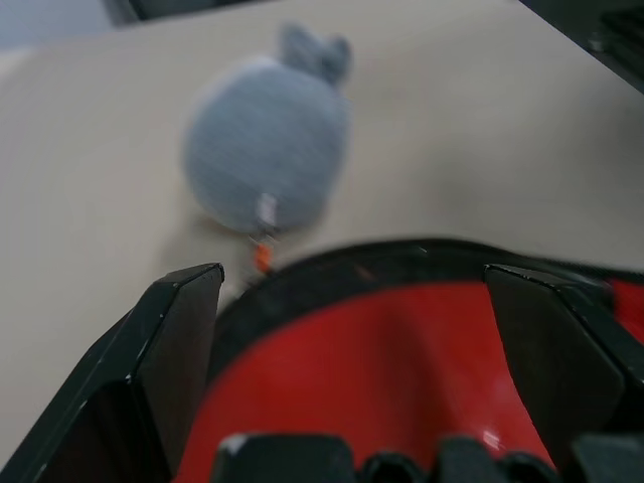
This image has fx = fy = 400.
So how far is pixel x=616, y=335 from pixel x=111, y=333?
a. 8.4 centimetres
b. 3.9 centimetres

a

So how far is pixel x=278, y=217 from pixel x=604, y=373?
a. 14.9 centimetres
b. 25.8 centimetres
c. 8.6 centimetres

a

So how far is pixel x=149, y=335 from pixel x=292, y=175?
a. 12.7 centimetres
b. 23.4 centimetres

a

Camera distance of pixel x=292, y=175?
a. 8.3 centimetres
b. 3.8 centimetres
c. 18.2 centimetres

c

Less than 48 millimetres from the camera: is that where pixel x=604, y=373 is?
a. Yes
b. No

b

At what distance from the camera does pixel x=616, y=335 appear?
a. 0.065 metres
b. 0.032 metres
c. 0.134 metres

a

